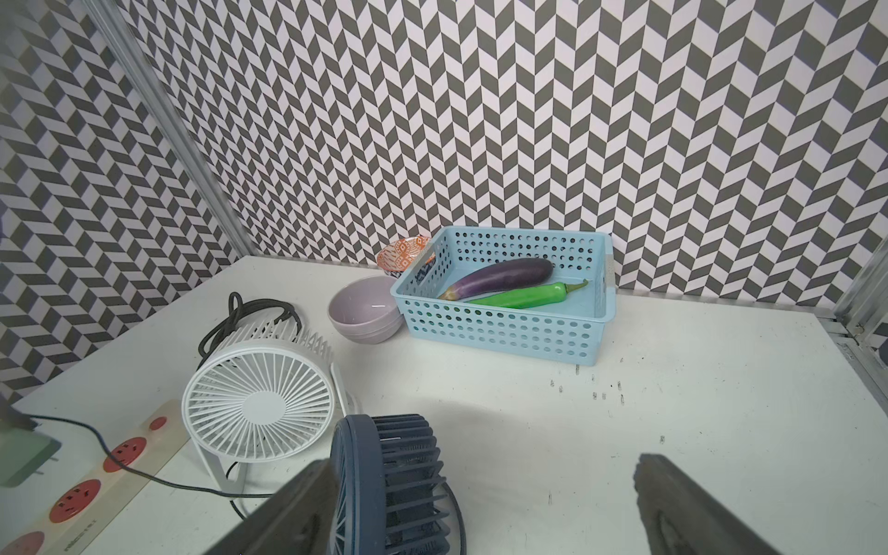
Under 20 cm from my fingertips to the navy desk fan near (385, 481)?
yes
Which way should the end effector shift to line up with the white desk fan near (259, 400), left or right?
left
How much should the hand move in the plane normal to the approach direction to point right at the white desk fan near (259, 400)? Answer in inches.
8.2 to the left, 5.5 down
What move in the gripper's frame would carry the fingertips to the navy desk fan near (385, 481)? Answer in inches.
2.2 to the left, 3.8 down, 2.3 forward
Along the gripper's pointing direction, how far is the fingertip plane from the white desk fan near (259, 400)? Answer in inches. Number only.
6.4
